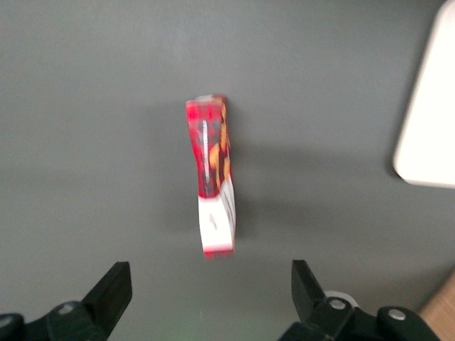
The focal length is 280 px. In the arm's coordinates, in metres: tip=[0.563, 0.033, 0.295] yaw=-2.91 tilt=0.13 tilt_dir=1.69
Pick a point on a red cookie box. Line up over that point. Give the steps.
Red cookie box: pixel (212, 177)
Where the gripper would land: (221, 164)
Error right in the picture ≈ -0.012 m
Error up in the picture ≈ -0.014 m
Picture right, in the arm's axes = (cos(yaw), sin(yaw)) = (cos(-2.91), sin(-2.91)) = (-0.973, -0.230)
Picture up, in the arm's axes = (-sin(yaw), cos(yaw)) = (0.230, -0.973)
Move = error right × picture right + error up × picture up = -0.012 × (-0.973, -0.230) + (-0.014) × (0.230, -0.973) = (0.008, 0.016) m
New position = tip + move = (0.563, 0.033) + (0.008, 0.016) = (0.571, 0.049) m
Distance to move = √(0.008² + 0.016²) = 0.018 m
Lined up before moving (within 0.02 m)? 0.018 < 0.02, so yes
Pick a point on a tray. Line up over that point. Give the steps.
Tray: pixel (430, 113)
Where the gripper would land: (221, 164)
Error right in the picture ≈ 0.314 m
Error up in the picture ≈ 0.063 m
Picture right, in the arm's axes = (cos(yaw), sin(yaw)) = (cos(-2.91), sin(-2.91)) = (-0.973, -0.230)
Picture up, in the arm's axes = (-sin(yaw), cos(yaw)) = (0.230, -0.973)
Move = error right × picture right + error up × picture up = 0.314 × (-0.973, -0.230) + 0.063 × (0.230, -0.973) = (-0.291, -0.134) m
New position = tip + move = (0.563, 0.033) + (-0.291, -0.134) = (0.272, -0.101) m
Distance to move = √((-0.291)² + (-0.134)²) = 0.320 m
Lined up before moving (within 0.02 m)? 0.320 ≥ 0.02, so no
